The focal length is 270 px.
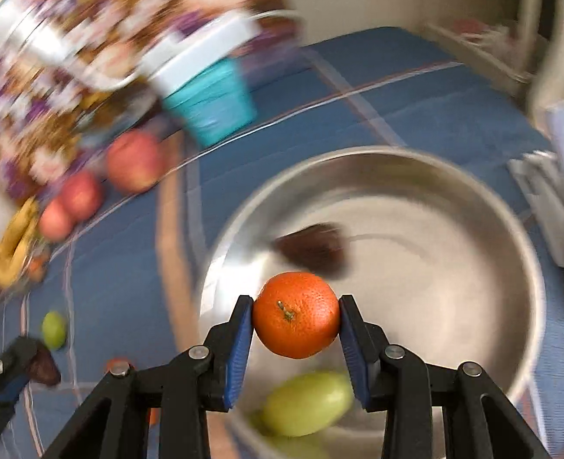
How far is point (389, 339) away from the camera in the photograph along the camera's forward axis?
152 mm

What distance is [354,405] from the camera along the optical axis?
0.138m

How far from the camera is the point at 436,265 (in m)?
0.161

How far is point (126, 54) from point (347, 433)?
0.431m

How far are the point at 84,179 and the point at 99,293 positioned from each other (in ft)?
0.540

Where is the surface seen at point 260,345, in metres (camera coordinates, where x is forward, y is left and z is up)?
(0.175, 0.016, -0.081)

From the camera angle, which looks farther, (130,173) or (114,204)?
(114,204)

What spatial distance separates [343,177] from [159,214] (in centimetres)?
18.8

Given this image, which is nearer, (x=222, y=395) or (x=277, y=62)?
(x=222, y=395)

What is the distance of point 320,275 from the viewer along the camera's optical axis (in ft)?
0.612

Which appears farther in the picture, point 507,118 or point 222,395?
point 507,118

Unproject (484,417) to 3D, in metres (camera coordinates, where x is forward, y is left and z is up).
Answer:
(0.040, -0.051, -0.048)

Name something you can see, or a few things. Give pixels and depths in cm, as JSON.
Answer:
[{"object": "steel bowl", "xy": [490, 205], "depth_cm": 13.8}, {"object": "brown fruit", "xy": [316, 251], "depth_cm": 16.9}, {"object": "green fruit", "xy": [307, 403], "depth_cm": 12.2}]

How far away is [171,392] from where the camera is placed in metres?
0.054

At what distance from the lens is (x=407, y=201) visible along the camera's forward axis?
183 mm

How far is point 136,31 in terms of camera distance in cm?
21.9

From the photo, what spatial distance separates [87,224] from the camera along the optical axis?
31.4 centimetres

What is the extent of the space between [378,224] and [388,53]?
0.270 metres
